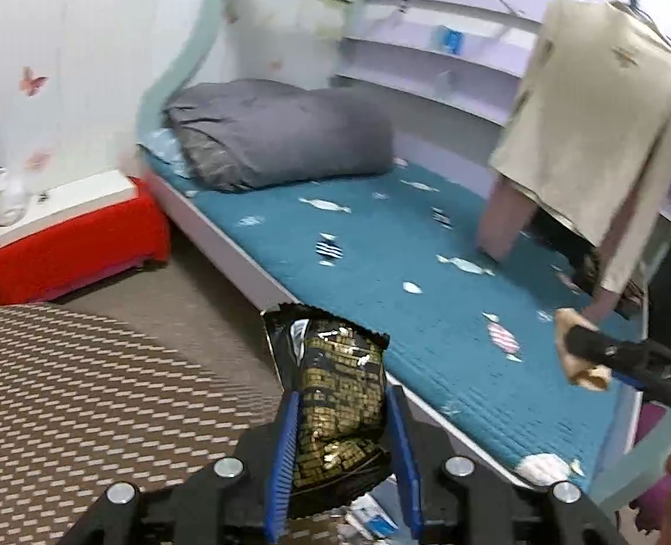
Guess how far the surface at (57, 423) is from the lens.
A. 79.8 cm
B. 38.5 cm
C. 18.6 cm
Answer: C
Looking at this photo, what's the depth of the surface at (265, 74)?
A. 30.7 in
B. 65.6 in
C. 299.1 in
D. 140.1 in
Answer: B
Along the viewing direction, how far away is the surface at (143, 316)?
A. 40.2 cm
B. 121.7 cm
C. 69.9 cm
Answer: B
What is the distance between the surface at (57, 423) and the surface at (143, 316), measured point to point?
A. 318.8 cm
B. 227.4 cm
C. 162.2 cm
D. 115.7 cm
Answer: D
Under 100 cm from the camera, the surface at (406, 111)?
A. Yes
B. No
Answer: B
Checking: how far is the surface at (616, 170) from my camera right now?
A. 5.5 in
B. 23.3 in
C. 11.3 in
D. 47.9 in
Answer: B
